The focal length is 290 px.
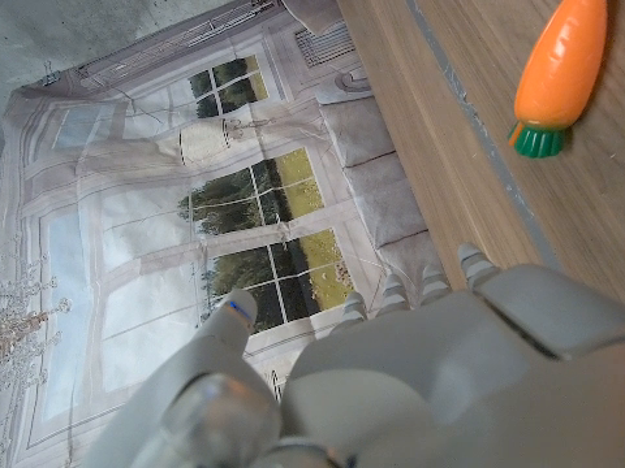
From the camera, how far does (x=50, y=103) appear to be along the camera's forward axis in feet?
2.804

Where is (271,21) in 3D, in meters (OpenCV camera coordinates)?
(-0.107, -0.541, 0.835)

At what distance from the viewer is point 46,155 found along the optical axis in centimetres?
72.8

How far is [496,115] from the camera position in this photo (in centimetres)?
25.8

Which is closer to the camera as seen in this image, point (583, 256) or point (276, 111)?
point (583, 256)

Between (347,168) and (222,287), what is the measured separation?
0.327 meters

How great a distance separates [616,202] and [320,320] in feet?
1.273

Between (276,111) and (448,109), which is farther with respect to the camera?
(276,111)

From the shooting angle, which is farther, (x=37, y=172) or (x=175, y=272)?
(x=37, y=172)

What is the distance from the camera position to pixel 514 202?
0.262m

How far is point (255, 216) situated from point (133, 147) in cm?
36.4

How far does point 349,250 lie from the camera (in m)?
0.537

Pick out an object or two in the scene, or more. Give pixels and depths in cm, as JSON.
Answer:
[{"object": "orange toy carrot", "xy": [565, 59], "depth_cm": 15.0}]

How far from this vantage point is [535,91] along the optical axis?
6.57 inches

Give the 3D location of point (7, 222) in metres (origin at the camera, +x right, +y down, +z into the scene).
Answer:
(-0.627, -0.020, 0.686)

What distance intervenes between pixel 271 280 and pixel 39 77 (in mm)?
1116

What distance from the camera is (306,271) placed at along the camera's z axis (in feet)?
1.716

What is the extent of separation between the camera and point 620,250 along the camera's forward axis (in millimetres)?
169
